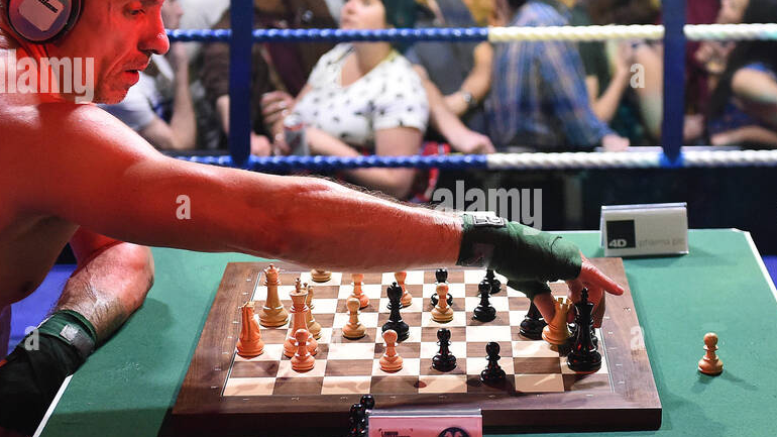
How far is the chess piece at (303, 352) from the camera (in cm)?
202.0
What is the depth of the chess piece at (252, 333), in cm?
206.6
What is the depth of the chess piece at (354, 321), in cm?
215.0
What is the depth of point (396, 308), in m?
2.166
